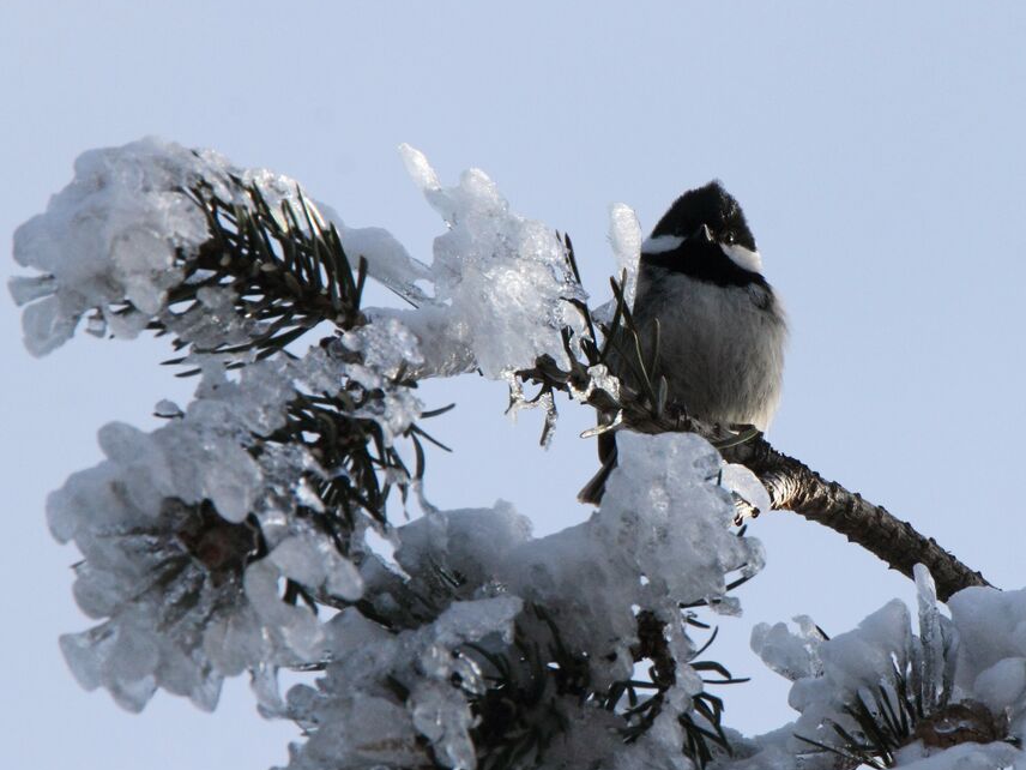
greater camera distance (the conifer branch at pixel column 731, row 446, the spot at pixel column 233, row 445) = the conifer branch at pixel column 731, row 446
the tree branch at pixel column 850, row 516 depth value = 22.9 inches
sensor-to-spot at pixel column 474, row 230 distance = 18.4 inches
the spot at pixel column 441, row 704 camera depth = 15.9 inches
